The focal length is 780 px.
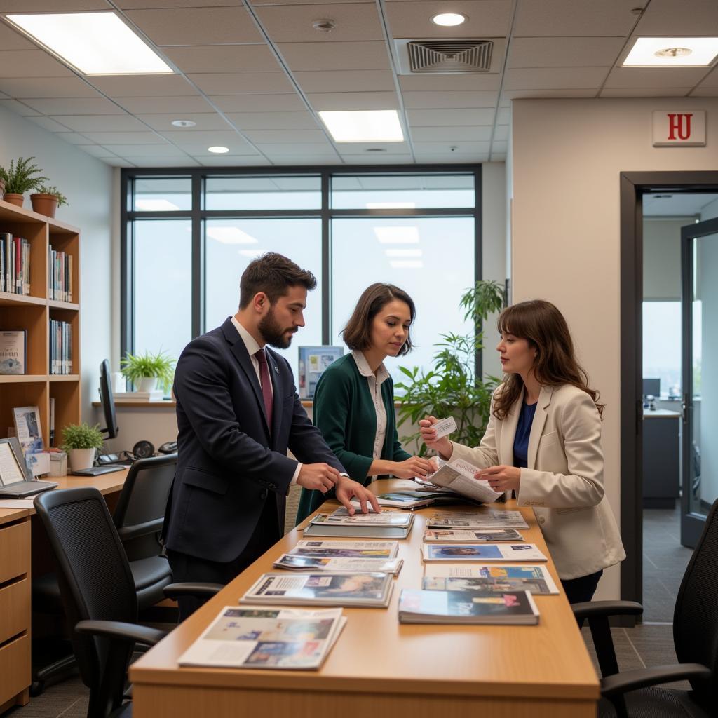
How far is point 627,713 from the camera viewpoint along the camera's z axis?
181 centimetres

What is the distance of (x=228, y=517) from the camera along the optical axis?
85.0 inches

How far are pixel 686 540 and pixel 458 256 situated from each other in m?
2.77

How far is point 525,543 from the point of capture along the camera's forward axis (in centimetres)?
198

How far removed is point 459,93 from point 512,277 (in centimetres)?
108

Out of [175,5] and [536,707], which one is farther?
[175,5]

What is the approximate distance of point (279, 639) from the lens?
129 cm

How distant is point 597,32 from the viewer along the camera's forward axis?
3562mm

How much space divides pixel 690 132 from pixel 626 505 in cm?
213

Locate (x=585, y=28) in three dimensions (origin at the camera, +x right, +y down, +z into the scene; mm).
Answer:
(1018, -1488, 3521)

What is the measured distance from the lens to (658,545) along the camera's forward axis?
600cm

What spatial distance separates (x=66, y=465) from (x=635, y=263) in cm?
342

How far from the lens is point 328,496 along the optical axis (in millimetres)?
2697

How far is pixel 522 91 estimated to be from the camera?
436cm

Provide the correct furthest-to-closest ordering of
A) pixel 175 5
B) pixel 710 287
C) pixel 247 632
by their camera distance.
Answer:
pixel 710 287 > pixel 175 5 > pixel 247 632

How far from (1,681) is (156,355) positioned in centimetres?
352

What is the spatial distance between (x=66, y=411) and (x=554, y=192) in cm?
314

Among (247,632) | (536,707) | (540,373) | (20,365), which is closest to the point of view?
(536,707)

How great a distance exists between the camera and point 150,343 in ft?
20.7

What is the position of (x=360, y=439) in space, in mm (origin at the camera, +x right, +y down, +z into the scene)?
(4, 283, 2754)

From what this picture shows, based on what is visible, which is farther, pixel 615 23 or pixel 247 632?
pixel 615 23

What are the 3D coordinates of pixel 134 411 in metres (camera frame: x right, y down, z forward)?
(-1.68, 0.40, 5.84)

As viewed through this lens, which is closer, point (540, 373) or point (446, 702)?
point (446, 702)
